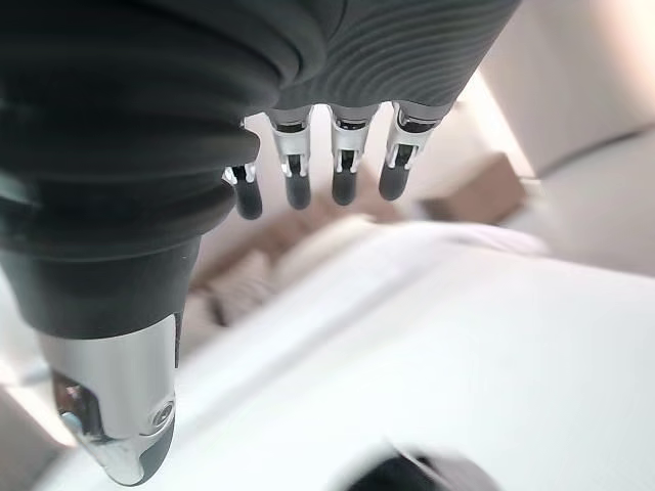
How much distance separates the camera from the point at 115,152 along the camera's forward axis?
49mm

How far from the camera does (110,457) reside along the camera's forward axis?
3.31 inches

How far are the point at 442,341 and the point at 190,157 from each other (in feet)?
1.491

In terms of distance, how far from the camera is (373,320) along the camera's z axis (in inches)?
22.86

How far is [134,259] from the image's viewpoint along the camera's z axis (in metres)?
0.064

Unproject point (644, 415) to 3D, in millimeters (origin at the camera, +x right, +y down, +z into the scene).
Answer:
(268, 125, 253)

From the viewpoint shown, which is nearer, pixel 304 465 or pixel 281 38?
pixel 281 38

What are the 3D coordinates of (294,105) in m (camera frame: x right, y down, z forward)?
(-0.005, -0.045, 0.093)

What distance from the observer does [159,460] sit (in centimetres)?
9.2

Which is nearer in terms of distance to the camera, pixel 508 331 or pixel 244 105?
pixel 244 105

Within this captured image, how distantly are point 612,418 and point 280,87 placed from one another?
1.193 feet

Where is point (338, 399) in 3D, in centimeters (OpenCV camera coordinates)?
(3.8, 20.1, 46.8)

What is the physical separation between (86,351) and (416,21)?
98mm

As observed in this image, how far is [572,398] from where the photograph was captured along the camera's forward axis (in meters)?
0.294

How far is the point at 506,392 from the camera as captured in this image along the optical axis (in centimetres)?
33.4

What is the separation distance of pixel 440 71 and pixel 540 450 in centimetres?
32.5

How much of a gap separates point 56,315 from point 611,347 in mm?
435

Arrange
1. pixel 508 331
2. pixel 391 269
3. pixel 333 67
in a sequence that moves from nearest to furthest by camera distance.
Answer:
pixel 333 67
pixel 508 331
pixel 391 269

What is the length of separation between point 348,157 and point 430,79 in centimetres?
7.2

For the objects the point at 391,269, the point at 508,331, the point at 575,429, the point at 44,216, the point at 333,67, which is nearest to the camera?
the point at 44,216

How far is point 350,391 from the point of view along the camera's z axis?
0.467m

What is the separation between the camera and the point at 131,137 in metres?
0.049

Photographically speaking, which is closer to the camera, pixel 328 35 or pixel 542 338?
pixel 328 35
